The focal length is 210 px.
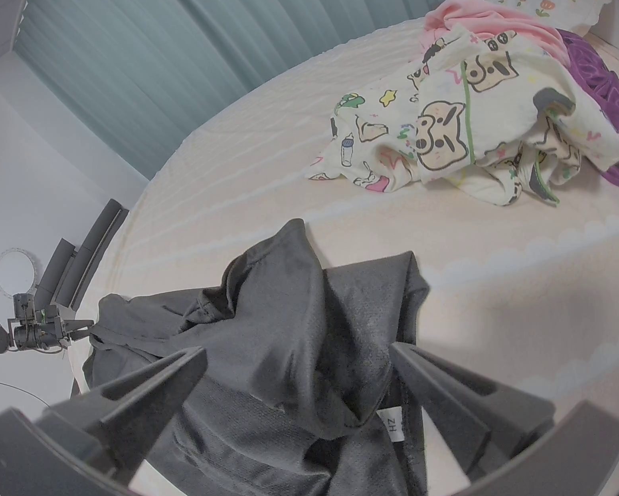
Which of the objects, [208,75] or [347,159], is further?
[208,75]

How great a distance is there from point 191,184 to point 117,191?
2208 millimetres

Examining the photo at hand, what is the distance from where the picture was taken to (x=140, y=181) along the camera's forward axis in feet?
6.187

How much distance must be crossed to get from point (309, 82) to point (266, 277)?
577 mm

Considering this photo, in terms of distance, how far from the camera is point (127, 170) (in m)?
1.737

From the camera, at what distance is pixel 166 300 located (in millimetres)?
214

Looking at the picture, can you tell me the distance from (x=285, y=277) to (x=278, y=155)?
22.4 cm

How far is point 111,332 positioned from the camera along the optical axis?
0.261 meters

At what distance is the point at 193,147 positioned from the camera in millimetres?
769

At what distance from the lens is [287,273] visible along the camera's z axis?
0.510 ft

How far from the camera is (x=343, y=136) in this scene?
0.685 feet

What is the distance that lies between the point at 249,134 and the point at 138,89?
178.6 cm

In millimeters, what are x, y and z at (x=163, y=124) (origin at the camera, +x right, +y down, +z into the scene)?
(-1320, -1137, 1442)

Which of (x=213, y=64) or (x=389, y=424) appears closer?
(x=389, y=424)

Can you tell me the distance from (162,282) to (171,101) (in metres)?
1.831

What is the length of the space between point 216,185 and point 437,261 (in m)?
0.380

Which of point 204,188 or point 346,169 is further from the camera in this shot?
point 204,188

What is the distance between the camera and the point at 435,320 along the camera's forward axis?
0.109 m

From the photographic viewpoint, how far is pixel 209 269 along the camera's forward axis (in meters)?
0.234

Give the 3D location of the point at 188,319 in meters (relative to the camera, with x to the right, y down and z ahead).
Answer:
(-0.114, 0.069, 0.171)

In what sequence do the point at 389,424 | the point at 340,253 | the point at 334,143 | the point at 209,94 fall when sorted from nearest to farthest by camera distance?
the point at 389,424 < the point at 340,253 < the point at 334,143 < the point at 209,94

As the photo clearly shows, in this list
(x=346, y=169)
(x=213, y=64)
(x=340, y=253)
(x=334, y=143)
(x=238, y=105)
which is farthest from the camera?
(x=213, y=64)

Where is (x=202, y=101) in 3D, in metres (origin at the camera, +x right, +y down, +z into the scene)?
(-0.817, -1.150, 1.274)
